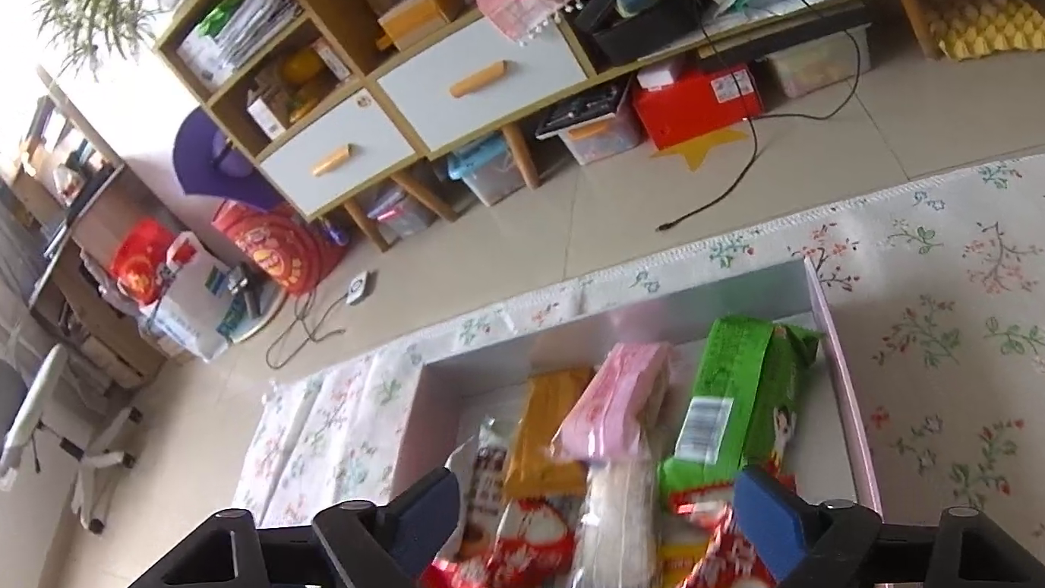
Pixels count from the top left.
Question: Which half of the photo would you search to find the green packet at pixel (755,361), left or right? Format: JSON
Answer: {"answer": "right"}

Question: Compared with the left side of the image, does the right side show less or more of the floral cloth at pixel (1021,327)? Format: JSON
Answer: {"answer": "more"}

